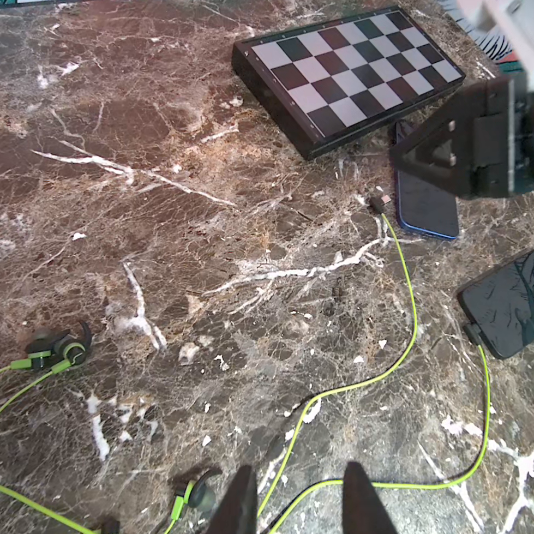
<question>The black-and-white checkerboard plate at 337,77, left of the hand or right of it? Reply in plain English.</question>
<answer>Looks like right.</answer>
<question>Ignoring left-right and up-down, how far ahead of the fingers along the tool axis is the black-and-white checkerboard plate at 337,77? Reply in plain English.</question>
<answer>About 39.9 cm along the axis.</answer>
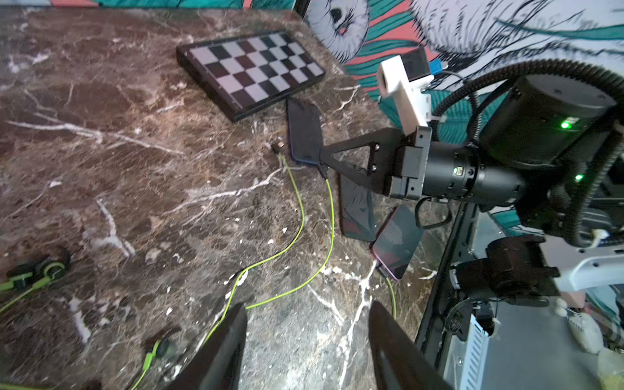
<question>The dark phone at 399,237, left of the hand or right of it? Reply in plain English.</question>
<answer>Looks like right.</answer>
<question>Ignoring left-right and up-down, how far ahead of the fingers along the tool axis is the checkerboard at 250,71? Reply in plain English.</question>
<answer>About 39.2 cm along the axis.</answer>
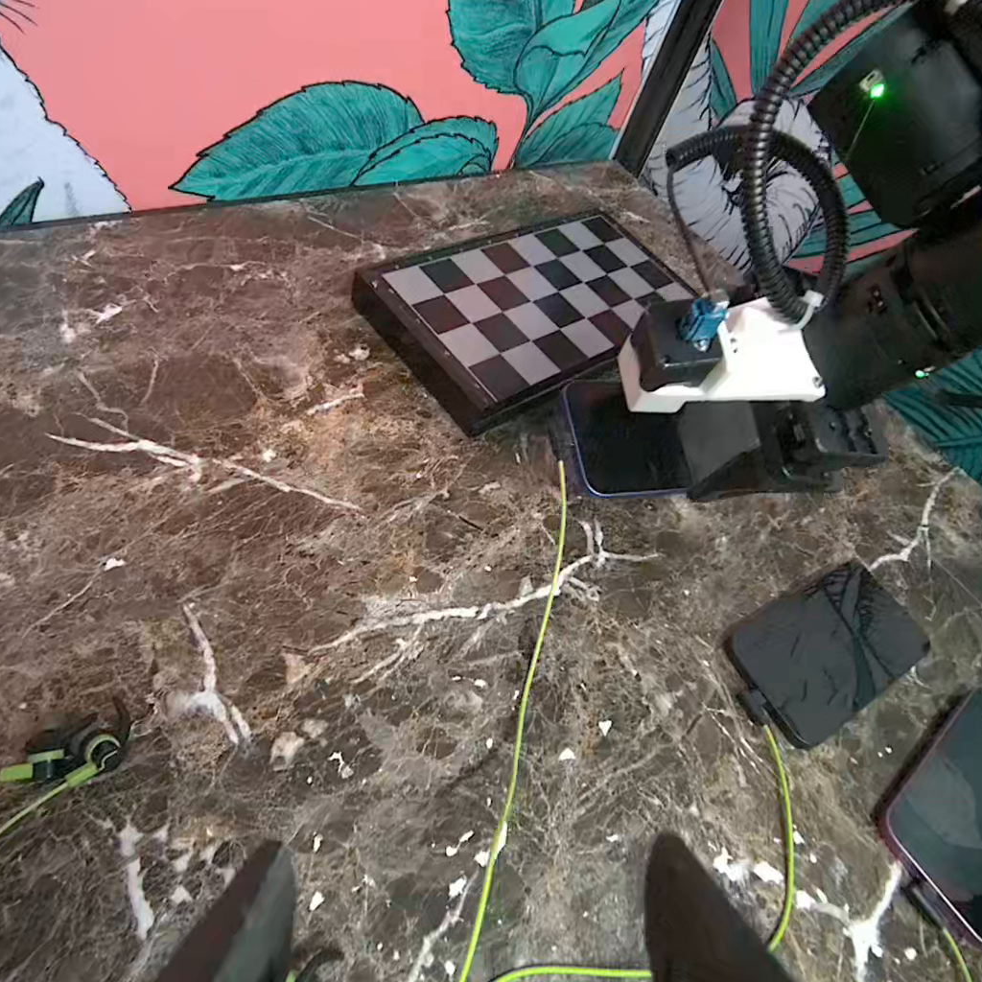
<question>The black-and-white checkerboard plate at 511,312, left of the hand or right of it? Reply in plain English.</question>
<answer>Looks like right.</answer>
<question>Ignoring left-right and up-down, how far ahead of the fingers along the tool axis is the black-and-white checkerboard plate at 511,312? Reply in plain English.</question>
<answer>About 42.5 cm along the axis.</answer>
